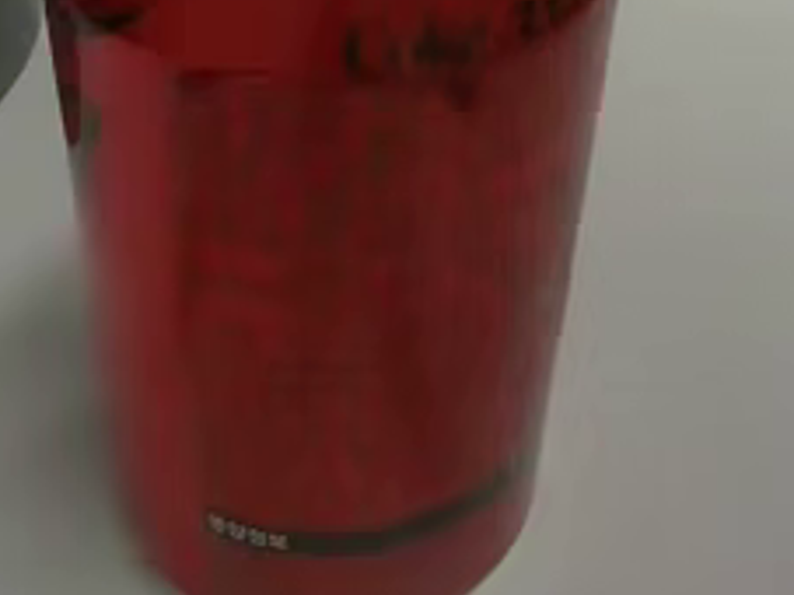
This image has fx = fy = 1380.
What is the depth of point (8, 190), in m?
0.285
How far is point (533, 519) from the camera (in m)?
0.226
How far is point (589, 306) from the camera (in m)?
0.262
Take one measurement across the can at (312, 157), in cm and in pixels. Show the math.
True size ≈ 6.1 cm
Opposite edges: (78, 190), (595, 119)
Size in pixels = √((595 − 78)² + (190 − 119)²) = 522 px
